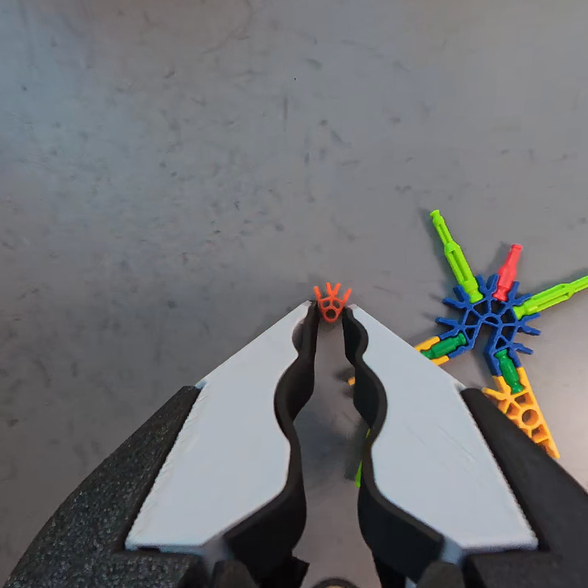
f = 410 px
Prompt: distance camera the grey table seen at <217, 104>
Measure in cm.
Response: 16.8 centimeters

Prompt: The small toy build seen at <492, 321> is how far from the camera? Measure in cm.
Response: 14.7 centimeters

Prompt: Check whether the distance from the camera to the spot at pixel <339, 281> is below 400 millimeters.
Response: yep

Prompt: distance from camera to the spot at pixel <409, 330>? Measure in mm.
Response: 153 millimeters

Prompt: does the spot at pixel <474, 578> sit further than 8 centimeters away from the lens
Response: nope

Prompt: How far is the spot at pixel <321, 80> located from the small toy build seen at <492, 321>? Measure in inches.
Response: 4.4 inches

